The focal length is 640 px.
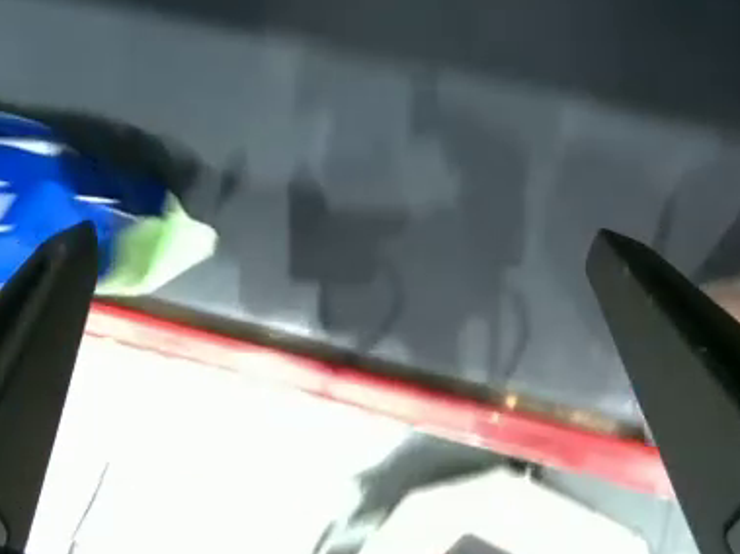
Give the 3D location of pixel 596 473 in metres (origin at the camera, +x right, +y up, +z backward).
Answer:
(0.097, -0.085, -0.291)

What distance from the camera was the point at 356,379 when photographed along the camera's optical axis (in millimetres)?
282

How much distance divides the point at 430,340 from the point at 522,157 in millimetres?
89

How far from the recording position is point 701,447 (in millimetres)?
101

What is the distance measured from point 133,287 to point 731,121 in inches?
10.39

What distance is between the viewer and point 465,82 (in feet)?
0.947

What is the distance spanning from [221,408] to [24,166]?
149mm

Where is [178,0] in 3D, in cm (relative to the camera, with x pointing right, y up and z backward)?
(-8.7, 12.5, -28.6)

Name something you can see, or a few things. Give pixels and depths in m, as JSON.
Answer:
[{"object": "red shelf lip", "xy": [430, 406], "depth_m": 0.284}]

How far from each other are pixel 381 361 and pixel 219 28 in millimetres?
166

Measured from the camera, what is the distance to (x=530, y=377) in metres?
0.283

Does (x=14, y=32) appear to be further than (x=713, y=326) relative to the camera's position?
Yes

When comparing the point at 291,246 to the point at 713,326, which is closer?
the point at 713,326

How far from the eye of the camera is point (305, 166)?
0.931 feet

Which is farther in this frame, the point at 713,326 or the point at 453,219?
the point at 453,219

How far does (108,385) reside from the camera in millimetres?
297

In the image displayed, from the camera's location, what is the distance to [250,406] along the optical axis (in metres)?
0.296

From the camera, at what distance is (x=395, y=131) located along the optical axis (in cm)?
28.6
